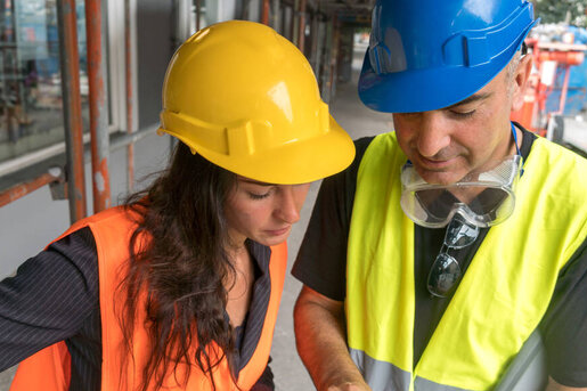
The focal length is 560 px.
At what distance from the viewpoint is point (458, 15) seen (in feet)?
3.82

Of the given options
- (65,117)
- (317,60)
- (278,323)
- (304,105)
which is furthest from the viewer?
(317,60)

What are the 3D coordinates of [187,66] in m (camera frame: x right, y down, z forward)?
(-0.25, -0.30, 1.31)

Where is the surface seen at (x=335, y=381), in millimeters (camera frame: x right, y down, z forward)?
(103, 453, 1364)

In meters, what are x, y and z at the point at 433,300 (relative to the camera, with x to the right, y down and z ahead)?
(0.35, 0.26, 1.39)

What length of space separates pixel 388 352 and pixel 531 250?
1.44ft

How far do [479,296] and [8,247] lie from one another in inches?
136

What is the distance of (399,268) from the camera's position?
4.69ft

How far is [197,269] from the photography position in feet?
4.53

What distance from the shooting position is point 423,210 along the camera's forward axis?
56.4 inches

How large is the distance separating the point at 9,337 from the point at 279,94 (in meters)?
0.77

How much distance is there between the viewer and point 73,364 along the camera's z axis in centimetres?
132

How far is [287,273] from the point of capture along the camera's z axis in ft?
15.5

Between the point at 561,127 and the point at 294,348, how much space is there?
760 cm

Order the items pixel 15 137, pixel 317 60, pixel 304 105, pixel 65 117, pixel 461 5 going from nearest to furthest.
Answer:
pixel 461 5
pixel 304 105
pixel 65 117
pixel 15 137
pixel 317 60

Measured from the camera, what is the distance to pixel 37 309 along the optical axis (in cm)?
114

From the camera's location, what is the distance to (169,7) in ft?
19.0

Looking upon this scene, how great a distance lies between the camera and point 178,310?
1.34 meters

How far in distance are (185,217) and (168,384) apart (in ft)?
1.34

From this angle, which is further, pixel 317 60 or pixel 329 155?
pixel 317 60

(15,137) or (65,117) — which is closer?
(65,117)

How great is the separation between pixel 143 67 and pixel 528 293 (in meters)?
4.96

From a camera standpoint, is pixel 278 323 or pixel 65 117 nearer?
pixel 65 117
